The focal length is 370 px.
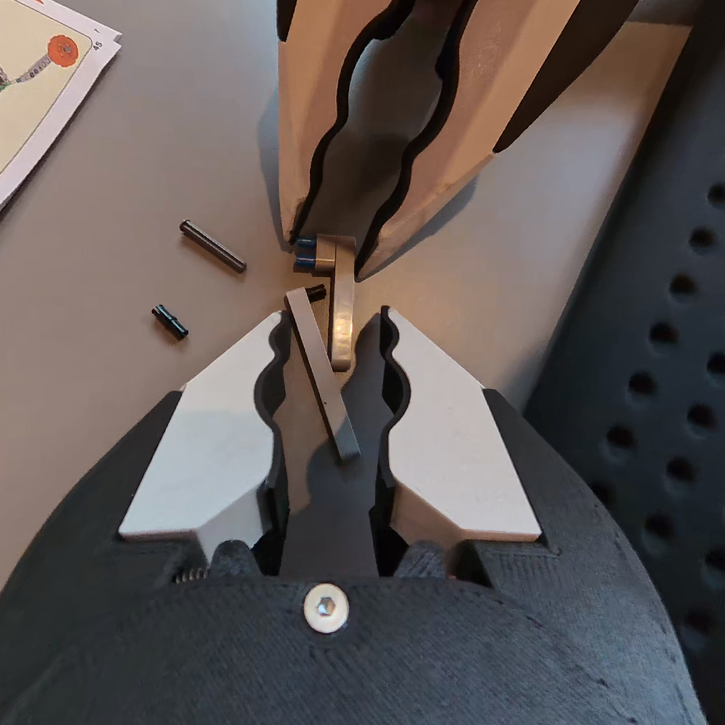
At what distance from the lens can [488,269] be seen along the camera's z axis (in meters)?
0.165

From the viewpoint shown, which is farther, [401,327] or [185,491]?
[401,327]

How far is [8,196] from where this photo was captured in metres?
0.141

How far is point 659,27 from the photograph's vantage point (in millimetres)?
186

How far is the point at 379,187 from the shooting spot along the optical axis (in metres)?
0.163

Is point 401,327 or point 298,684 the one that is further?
point 401,327

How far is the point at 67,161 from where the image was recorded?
0.485ft

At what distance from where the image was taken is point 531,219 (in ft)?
0.557

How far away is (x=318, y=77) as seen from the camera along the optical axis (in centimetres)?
10.9

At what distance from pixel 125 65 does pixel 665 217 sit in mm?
237

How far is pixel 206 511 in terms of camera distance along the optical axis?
0.216 feet

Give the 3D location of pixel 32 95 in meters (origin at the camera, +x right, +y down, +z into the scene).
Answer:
(-0.143, -0.116, 0.147)

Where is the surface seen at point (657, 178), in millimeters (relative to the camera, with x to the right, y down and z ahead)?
(121, -76, 160)

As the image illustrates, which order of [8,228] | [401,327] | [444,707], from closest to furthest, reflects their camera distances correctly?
[444,707] → [401,327] → [8,228]

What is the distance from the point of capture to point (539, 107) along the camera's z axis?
0.112 metres

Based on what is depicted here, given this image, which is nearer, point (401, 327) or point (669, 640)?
point (669, 640)

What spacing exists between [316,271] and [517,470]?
110 mm

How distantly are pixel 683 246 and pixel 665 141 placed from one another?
0.051 m

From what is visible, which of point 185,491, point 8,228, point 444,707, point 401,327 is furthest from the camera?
point 8,228

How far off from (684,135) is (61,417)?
0.278 meters

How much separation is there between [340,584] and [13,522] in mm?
154

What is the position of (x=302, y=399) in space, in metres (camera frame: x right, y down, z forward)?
(-0.025, 0.015, 0.151)

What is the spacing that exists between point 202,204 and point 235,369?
0.095m
